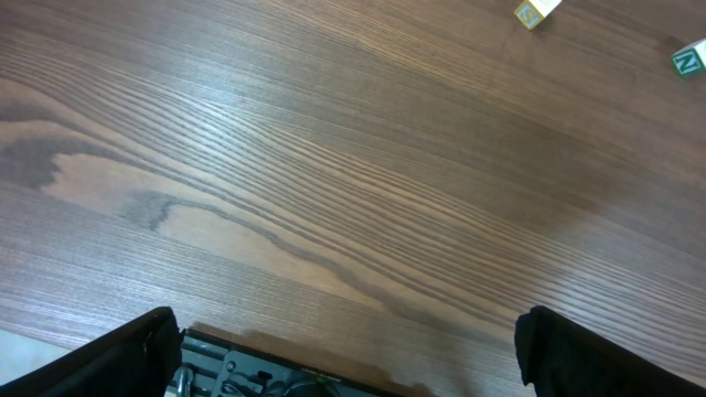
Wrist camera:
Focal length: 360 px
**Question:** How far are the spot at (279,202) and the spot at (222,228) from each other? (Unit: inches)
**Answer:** 2.7 inches

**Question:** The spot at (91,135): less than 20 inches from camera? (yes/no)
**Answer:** yes

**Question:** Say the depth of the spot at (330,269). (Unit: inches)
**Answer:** 15.8 inches

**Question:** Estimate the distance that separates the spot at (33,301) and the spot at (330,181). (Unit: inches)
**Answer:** 13.3 inches

